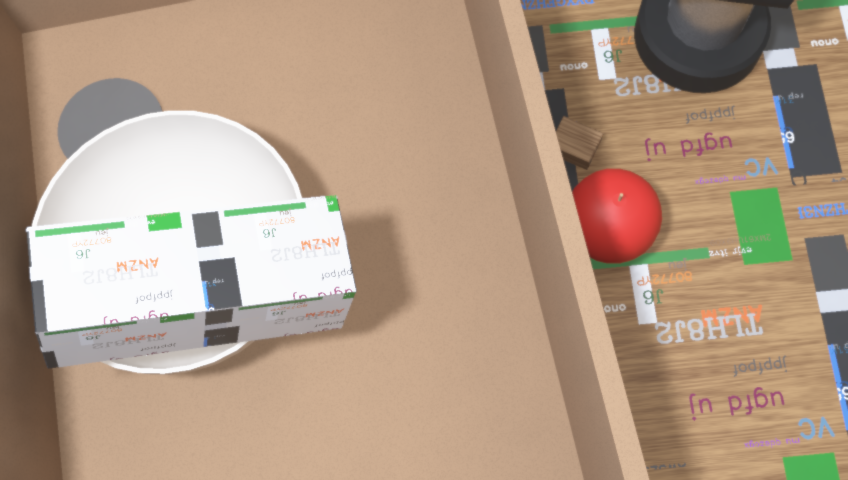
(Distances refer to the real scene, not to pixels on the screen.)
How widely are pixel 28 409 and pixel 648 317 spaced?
17.92 inches

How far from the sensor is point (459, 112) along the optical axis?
0.887m

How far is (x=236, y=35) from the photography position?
36.09 inches

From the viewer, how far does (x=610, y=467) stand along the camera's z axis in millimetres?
662

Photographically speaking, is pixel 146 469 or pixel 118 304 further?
pixel 146 469

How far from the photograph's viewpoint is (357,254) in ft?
2.786

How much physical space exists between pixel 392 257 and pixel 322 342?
85 millimetres

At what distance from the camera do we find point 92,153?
81.0 cm

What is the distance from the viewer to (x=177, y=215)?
68.8 cm

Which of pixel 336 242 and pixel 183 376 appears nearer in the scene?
pixel 336 242

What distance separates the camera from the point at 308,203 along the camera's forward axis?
0.710 meters

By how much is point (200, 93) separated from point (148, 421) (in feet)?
0.892

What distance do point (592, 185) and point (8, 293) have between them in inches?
16.69

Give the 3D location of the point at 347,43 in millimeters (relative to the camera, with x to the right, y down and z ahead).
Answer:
(-64, -164, 911)

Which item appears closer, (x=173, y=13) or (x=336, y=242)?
(x=336, y=242)

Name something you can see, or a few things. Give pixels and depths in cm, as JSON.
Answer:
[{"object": "block", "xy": [577, 142], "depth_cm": 86.0}]

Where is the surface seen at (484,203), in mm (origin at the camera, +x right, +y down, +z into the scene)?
(48, -29, 860)

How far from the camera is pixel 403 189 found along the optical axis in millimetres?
866
